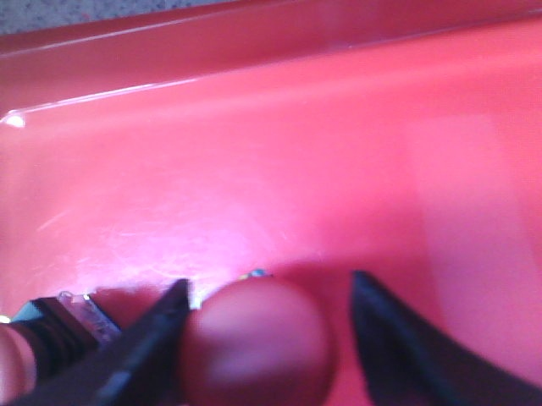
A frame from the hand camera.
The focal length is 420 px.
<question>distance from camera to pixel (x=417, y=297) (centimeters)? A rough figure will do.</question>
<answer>Approximately 18cm.</answer>
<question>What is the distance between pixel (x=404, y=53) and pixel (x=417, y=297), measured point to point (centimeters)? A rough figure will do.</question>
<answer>Approximately 11cm.</answer>
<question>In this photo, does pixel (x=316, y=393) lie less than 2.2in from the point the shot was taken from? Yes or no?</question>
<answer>No.</answer>
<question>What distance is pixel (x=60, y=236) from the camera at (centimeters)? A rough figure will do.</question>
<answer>Approximately 19cm.</answer>
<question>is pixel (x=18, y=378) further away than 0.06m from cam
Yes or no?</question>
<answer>Yes.</answer>
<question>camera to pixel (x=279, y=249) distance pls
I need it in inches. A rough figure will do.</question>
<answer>Approximately 7in.</answer>
